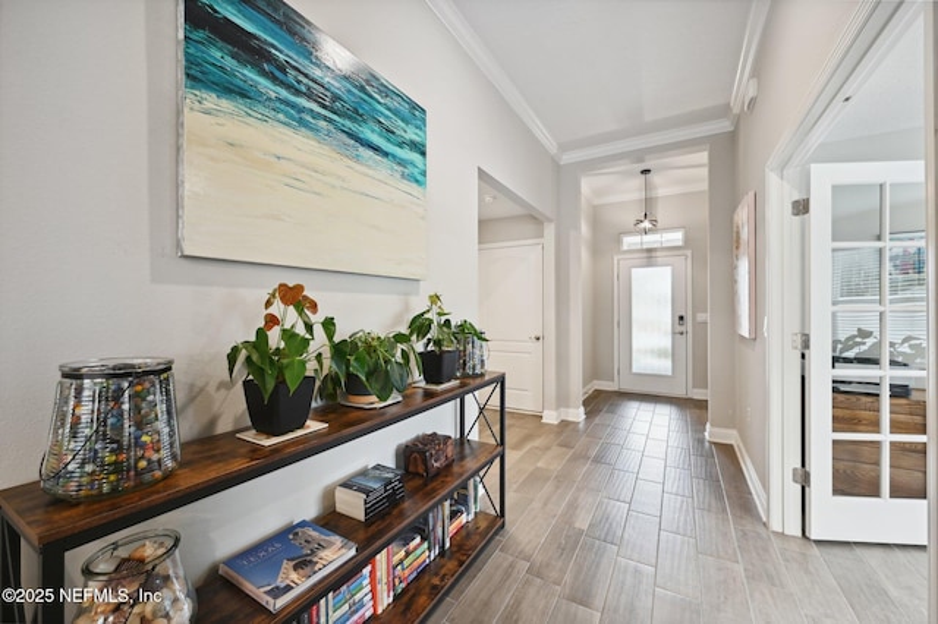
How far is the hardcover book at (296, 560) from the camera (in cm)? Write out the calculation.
Opposite edges: (218, 571), (356, 546)
Actual span ≈ 38.9 cm
Span in the image = √((356 − 218)² + (571 − 546)²) = 140 px
Focal length ≈ 370 px
Distance from the camera = focal length × actual span / span in the image = 370 × 38.9 / 140 = 102.8 cm
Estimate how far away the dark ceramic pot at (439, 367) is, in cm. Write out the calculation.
Opposite edges: (419, 354), (459, 354)
Actual span ≈ 17.7 cm
Span in the image = 459 − 419 = 40 px
Distance from the camera = focal length × actual span / span in the image = 370 × 17.7 / 40 = 163.7 cm
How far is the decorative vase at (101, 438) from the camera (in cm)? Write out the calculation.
Opposite edges: (108, 359), (108, 495)
Actual span ≈ 24.7 cm
Span in the image = 495 − 359 = 136 px
Distance from the camera = focal length × actual span / span in the image = 370 × 24.7 / 136 = 67.2 cm
